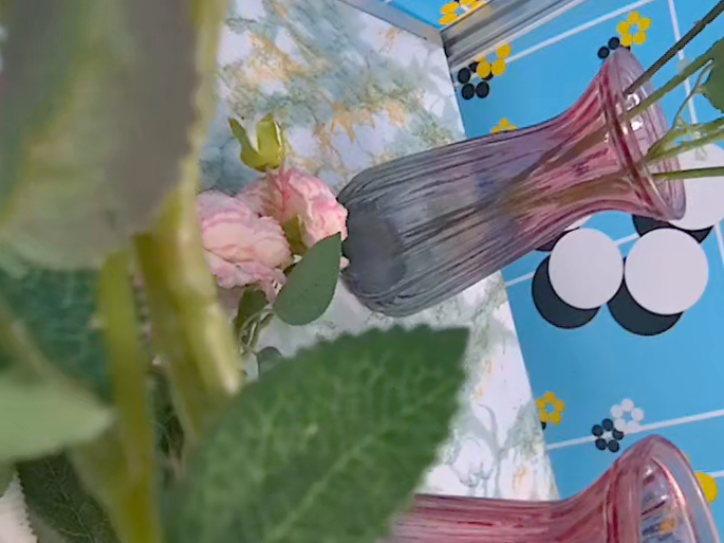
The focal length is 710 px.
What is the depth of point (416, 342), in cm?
7.9
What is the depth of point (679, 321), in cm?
69.4
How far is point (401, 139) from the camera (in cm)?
63.7
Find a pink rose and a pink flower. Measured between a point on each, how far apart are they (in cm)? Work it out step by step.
Pink rose: pixel (291, 194), depth ≈ 40.3 cm
Pink flower: pixel (248, 255), depth ≈ 35.8 cm
Difference across the image ≈ 3.8 cm
Depth difference = 40.3 − 35.8 = 4.5 cm
Total distance = √(difference across the image² + depth difference²) = √(3.8² + 4.5²) = 5.9 cm
